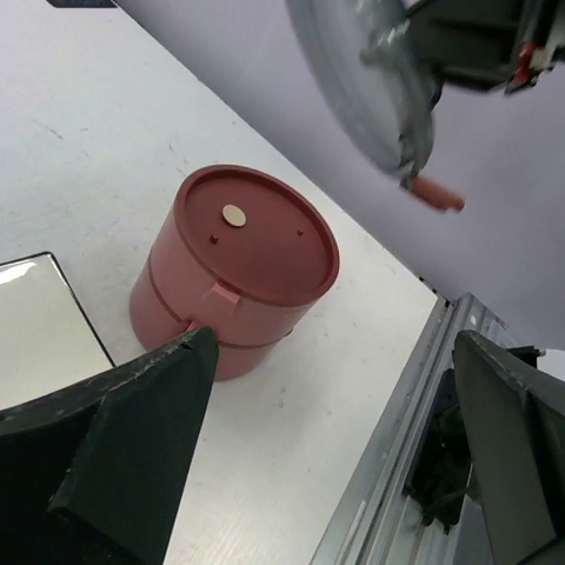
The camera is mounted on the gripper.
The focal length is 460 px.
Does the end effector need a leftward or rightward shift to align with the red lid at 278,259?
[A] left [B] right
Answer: A
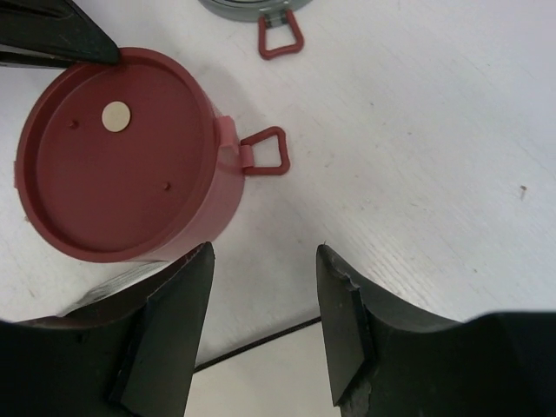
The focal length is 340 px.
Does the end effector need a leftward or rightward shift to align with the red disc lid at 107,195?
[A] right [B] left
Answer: B
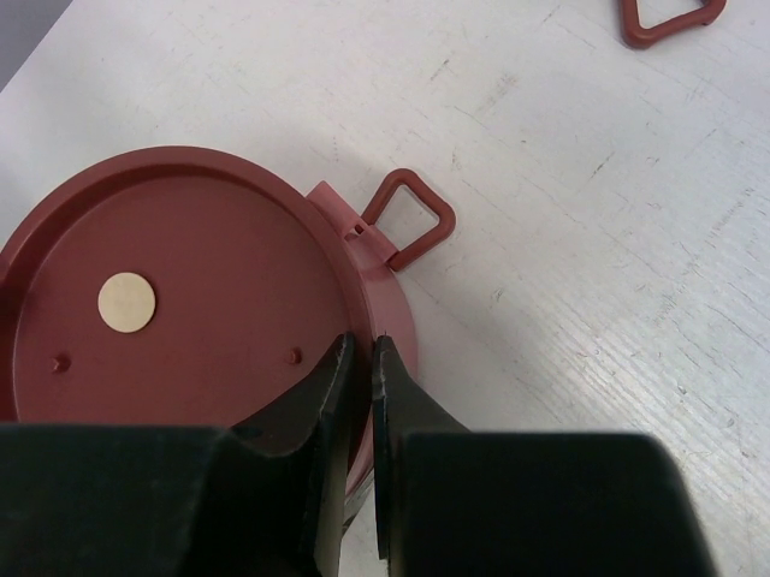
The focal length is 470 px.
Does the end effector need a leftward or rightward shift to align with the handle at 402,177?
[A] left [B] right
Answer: B
